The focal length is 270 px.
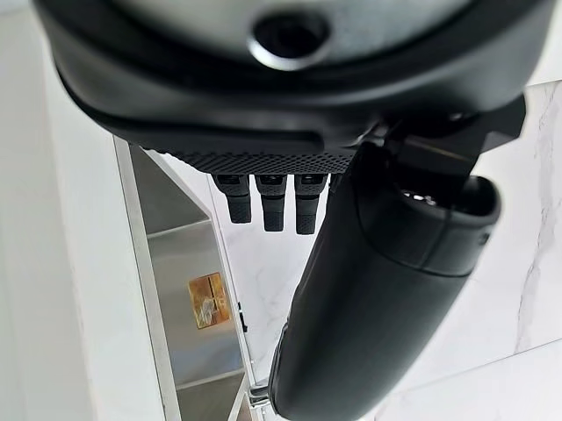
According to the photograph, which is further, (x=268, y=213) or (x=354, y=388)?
(x=268, y=213)

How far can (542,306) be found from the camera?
2.082 ft

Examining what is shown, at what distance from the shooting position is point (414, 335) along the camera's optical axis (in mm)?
74

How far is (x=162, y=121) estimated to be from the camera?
0.198 feet

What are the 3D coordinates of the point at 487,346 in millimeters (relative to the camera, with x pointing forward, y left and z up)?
(638, -468, -303)

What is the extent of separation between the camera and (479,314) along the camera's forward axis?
2.120 feet

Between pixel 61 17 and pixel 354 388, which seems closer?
pixel 61 17

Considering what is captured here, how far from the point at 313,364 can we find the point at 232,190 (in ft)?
0.274

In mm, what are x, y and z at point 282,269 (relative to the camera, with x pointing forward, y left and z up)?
(682, 29, -125)

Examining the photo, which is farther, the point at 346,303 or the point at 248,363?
the point at 248,363

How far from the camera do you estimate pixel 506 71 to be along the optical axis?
0.046m

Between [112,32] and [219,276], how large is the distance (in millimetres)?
574

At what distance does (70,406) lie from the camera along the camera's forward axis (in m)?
0.141

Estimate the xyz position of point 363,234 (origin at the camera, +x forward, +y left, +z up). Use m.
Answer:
(0.066, -0.017, -0.003)

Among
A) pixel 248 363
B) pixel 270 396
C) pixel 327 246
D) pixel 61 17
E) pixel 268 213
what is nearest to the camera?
pixel 61 17

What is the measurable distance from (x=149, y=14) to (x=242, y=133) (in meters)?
0.026

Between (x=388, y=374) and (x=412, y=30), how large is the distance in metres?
0.087

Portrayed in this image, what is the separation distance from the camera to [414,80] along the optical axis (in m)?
0.050

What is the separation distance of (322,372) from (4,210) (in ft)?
0.587

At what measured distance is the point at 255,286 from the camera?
680 mm

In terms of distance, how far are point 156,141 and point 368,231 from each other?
0.192 feet

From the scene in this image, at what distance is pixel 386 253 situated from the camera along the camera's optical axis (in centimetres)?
6.5

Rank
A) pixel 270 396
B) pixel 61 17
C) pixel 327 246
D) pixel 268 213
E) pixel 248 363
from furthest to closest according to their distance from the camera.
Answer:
pixel 248 363 > pixel 268 213 > pixel 270 396 > pixel 327 246 > pixel 61 17
